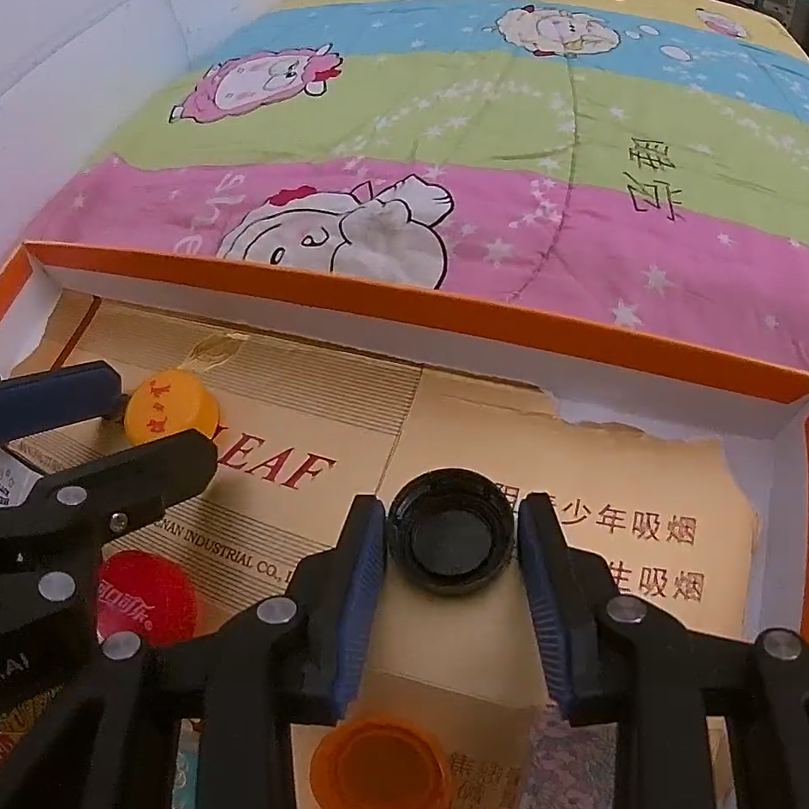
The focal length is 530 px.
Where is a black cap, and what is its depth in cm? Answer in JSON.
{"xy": [449, 523], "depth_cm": 12.4}
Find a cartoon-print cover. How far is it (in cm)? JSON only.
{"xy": [634, 156], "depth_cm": 21.4}
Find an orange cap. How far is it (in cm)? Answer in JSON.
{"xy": [377, 774], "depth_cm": 9.2}
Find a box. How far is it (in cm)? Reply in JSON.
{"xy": [768, 419], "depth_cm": 12.4}
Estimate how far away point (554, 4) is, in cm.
33.6
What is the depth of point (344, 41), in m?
0.311
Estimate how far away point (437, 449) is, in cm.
14.2
